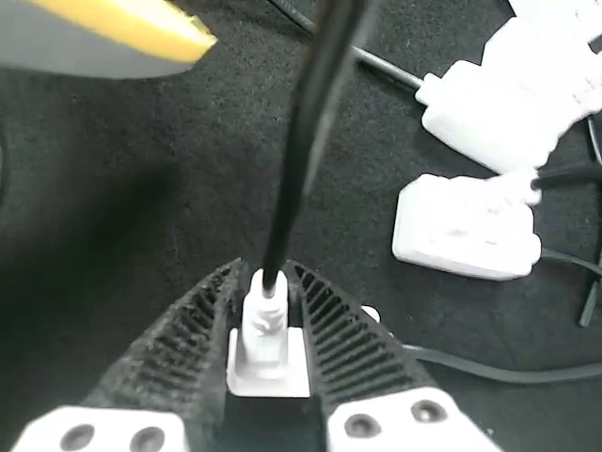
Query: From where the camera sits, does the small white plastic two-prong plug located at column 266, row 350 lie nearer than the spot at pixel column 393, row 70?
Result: yes
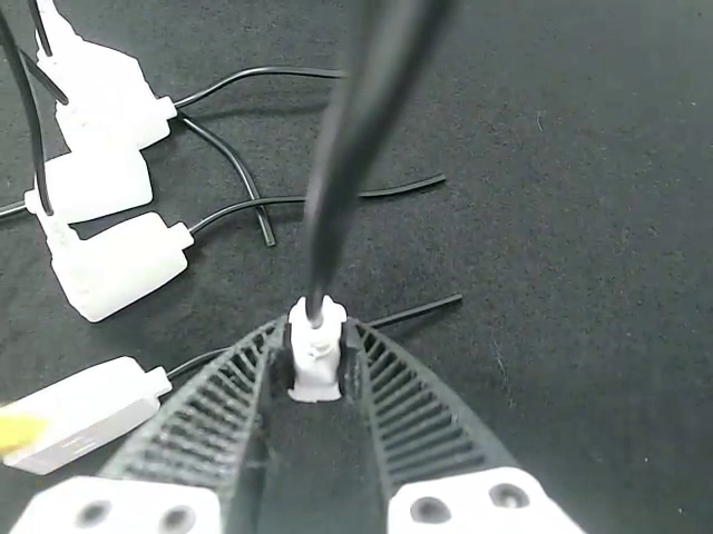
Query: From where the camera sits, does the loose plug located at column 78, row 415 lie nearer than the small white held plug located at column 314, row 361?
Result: no
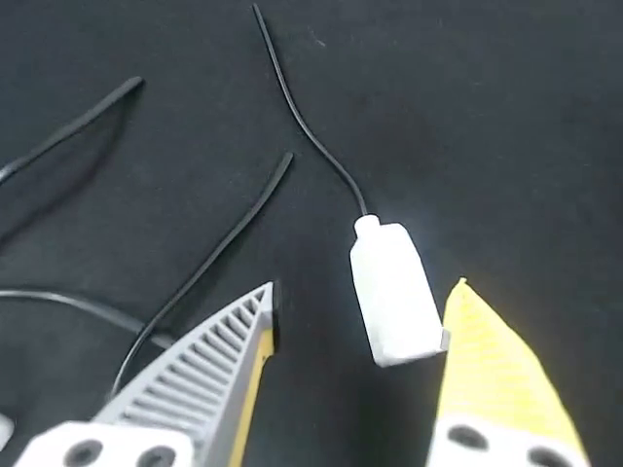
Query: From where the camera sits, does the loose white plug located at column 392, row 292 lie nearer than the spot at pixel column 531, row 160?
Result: yes
